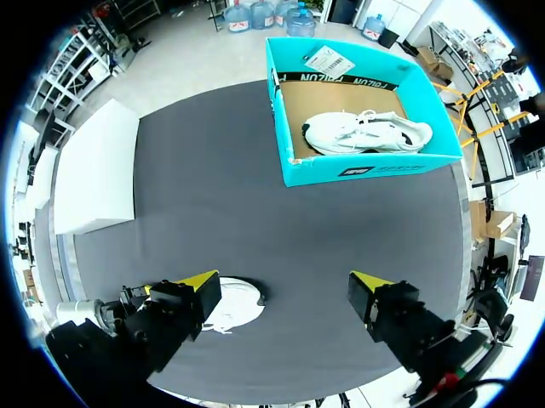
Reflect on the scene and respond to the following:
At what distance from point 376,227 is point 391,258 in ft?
0.301

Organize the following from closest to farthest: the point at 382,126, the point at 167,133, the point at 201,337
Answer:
the point at 382,126, the point at 201,337, the point at 167,133

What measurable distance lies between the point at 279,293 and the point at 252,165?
277mm

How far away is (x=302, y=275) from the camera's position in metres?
0.353

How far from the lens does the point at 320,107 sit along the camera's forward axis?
0.380 meters

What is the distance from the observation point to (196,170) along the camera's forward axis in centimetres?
35.7

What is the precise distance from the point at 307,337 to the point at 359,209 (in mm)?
325

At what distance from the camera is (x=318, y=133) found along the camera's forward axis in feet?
1.033

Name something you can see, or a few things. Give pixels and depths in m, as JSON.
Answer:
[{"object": "sneaker", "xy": [240, 308], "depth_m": 0.286}, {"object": "teal shoebox", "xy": [298, 166], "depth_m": 0.226}]

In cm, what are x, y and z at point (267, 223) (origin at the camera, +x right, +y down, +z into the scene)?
(-3.5, 2.8, 35.7)

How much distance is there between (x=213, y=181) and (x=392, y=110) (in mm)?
517

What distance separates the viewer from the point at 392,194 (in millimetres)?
378

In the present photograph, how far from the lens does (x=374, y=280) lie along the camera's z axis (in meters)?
0.086

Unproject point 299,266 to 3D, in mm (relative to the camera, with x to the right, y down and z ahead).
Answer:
(29, 118, 354)

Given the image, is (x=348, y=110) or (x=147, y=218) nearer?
(x=147, y=218)

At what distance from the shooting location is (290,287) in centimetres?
35.0

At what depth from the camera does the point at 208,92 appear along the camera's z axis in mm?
374
